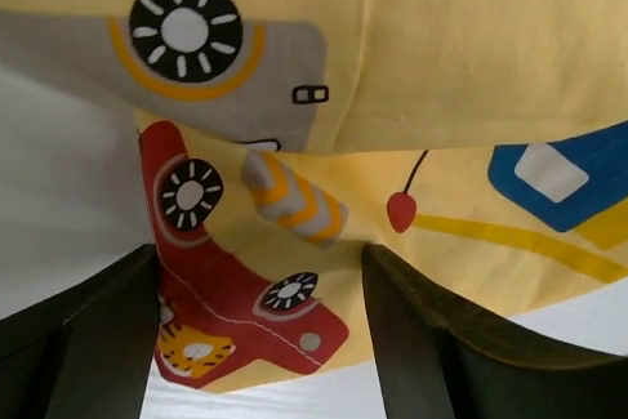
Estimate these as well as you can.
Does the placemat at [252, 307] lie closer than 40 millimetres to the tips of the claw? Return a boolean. true
